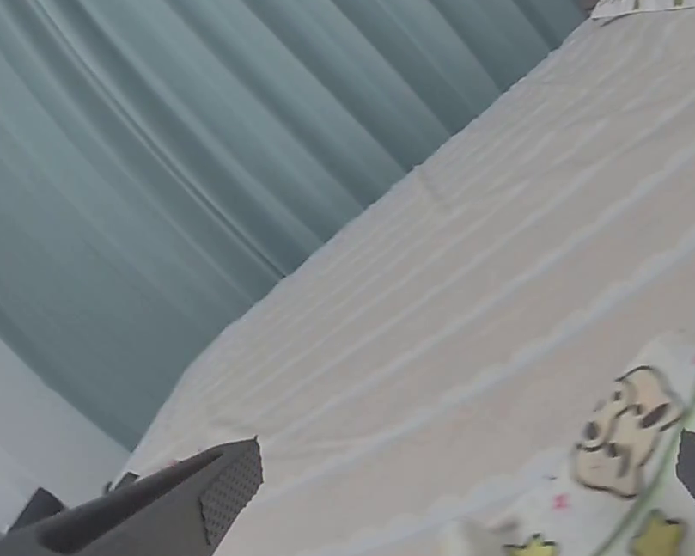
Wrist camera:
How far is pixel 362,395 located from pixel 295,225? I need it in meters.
Around 1.184 meters.
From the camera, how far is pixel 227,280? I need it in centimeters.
Around 166.5 centimeters.
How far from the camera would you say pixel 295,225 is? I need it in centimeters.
Around 150.6 centimeters.
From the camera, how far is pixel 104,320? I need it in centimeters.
Around 192.4 centimeters.
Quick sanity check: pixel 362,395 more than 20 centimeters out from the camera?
Yes.
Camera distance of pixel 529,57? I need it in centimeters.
Around 110.7 centimeters.
